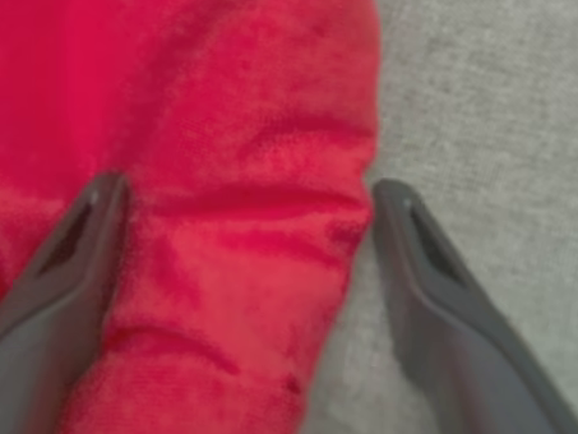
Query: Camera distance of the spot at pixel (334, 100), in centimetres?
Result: 9
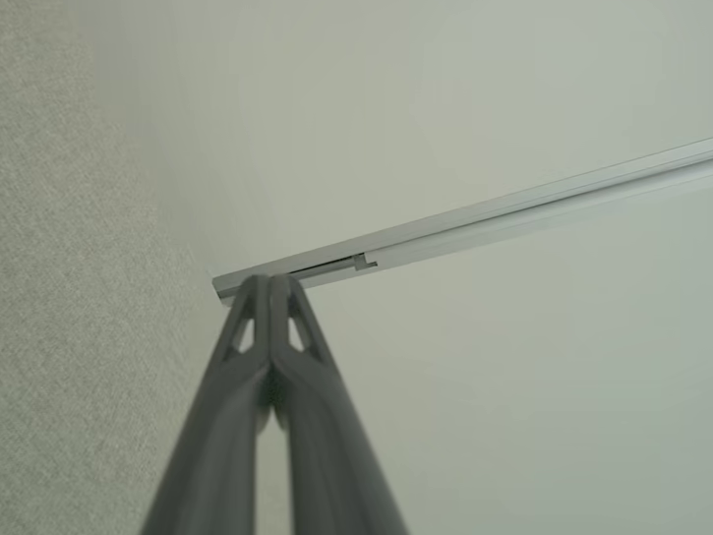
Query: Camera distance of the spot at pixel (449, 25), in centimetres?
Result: 62
